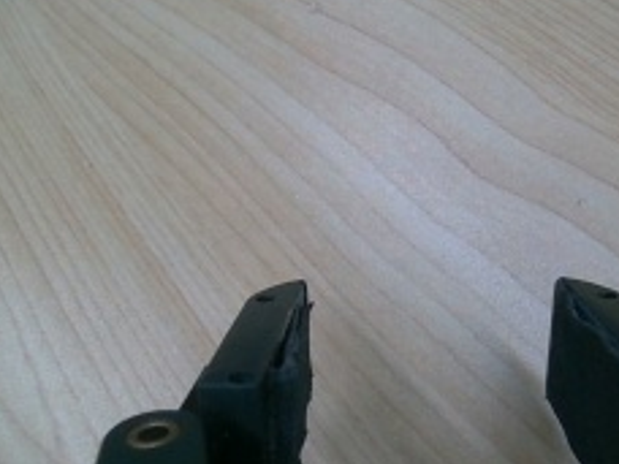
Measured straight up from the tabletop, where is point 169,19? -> 0.0 centimeters
